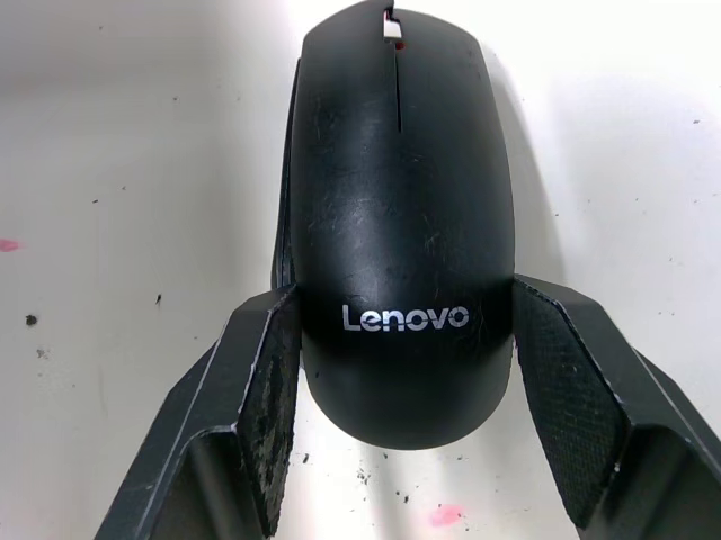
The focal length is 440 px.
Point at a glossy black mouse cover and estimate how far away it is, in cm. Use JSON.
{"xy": [401, 205], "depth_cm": 9.0}
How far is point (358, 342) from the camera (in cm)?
8.7
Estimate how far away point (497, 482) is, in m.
0.120
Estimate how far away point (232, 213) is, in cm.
12.7
